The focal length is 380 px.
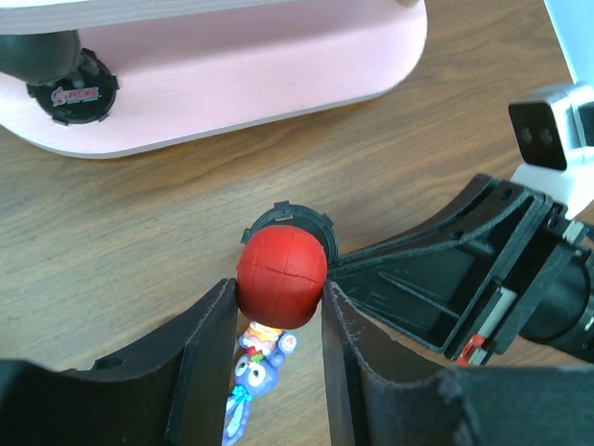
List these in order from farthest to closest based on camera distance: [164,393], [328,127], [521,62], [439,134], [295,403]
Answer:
[521,62] > [439,134] > [328,127] > [295,403] > [164,393]

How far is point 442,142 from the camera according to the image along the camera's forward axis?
0.393 m

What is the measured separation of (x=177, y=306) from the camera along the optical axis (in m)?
0.304

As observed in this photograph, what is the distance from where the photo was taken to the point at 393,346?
0.274 ft

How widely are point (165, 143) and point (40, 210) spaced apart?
0.351ft

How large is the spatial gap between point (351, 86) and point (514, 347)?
1.042 ft

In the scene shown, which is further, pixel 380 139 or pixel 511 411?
pixel 380 139

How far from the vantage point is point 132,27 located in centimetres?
29.0

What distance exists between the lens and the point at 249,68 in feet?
1.025

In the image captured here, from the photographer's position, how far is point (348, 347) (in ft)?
0.270

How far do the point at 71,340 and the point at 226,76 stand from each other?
239 mm

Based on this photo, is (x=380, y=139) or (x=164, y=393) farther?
(x=380, y=139)

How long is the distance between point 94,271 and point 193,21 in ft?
0.704

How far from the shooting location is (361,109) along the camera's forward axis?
0.371 metres

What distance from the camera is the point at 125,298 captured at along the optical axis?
0.294m

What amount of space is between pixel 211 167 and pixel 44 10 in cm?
20.1

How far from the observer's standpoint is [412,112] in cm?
38.6

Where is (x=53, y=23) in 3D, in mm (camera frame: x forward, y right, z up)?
(132, -86, 70)

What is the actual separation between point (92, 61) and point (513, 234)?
27.6 cm

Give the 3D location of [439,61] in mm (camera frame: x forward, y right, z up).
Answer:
(404, 154, 175)

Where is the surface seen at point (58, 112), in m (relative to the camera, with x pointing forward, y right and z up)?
(0.265, -0.170, 0.078)

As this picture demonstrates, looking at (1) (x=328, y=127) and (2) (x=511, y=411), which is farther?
(1) (x=328, y=127)

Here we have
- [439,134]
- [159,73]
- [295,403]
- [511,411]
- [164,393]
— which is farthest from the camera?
[439,134]
